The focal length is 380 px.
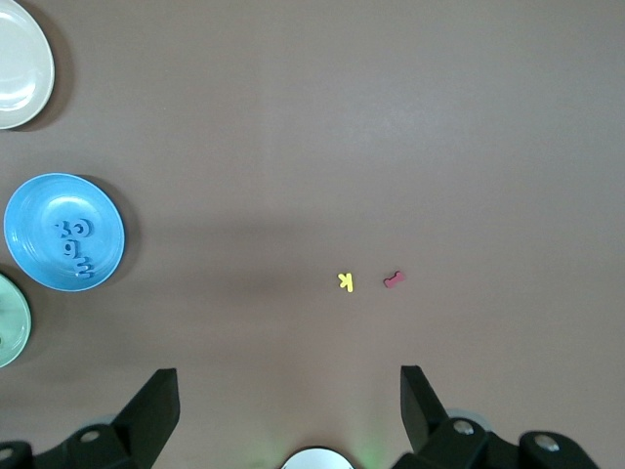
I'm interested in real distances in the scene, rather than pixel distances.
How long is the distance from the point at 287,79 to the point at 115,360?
0.581 metres

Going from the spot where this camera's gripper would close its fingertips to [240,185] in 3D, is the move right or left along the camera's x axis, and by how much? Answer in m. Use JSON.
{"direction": "left", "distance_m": 0.111}

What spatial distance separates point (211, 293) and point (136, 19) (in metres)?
0.452

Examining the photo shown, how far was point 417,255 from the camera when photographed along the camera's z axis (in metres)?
0.640

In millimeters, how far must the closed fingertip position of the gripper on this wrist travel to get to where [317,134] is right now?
494

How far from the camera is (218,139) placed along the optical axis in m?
0.609

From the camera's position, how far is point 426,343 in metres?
0.670

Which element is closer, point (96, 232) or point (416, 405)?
point (416, 405)

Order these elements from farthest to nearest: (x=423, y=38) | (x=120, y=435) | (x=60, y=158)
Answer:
(x=60, y=158) > (x=423, y=38) > (x=120, y=435)

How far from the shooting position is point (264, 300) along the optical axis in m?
0.660

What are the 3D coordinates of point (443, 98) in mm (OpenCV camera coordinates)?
(203, -216, 590)

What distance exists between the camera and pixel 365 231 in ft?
2.077

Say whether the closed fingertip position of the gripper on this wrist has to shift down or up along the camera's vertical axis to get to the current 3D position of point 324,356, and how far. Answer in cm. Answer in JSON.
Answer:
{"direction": "down", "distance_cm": 15.6}

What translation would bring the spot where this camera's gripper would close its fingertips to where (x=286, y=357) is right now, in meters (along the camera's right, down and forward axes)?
(-0.040, 0.158, 0.516)

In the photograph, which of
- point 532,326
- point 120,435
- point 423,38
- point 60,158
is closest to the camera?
point 120,435

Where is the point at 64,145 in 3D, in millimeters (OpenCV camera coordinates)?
(-410, -149, 614)

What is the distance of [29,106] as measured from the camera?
0.589 m

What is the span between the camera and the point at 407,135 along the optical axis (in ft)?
1.975

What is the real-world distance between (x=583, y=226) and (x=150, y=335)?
0.771 m

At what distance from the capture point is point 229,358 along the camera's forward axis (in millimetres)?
683

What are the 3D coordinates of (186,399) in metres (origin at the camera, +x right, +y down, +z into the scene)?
(-0.240, 0.304, 0.701)

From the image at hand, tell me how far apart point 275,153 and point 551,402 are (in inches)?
26.30

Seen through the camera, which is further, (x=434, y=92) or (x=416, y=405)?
(x=434, y=92)

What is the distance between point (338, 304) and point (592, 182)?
1.521ft

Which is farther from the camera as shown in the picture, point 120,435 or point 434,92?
point 434,92

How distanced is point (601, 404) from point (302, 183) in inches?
26.66

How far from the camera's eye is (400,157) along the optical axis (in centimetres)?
60.9
